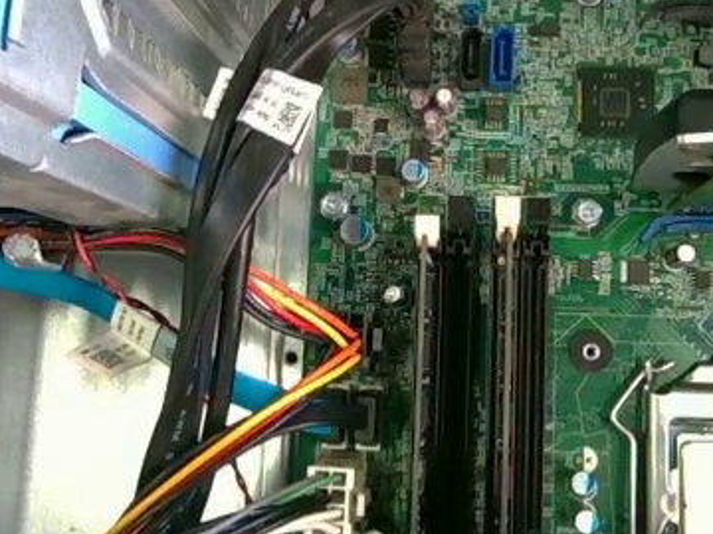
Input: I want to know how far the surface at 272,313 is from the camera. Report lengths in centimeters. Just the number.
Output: 18.5
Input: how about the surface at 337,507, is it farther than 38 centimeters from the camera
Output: no
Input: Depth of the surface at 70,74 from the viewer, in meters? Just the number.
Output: 0.123
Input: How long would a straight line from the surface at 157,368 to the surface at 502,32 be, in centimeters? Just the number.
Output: 14.3
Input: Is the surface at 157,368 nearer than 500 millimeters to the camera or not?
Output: yes
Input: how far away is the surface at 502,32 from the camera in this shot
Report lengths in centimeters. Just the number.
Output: 21.7
